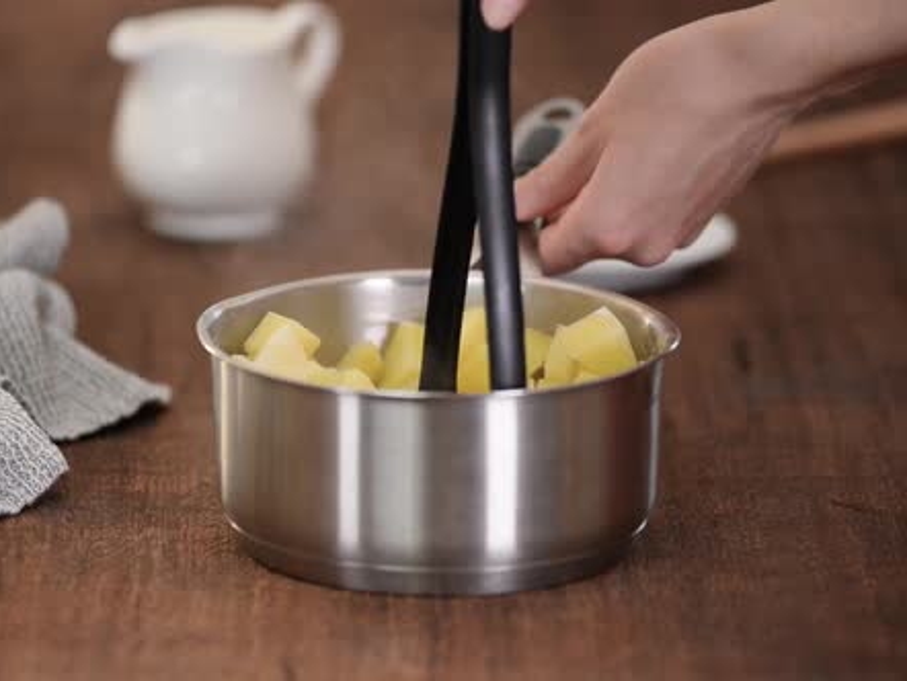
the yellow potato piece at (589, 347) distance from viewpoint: 100.8cm
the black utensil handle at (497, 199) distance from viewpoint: 93.7cm
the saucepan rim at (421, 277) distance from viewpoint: 108.0cm
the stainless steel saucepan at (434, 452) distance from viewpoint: 93.3cm
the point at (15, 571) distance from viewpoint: 100.0cm
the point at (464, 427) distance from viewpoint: 93.1cm
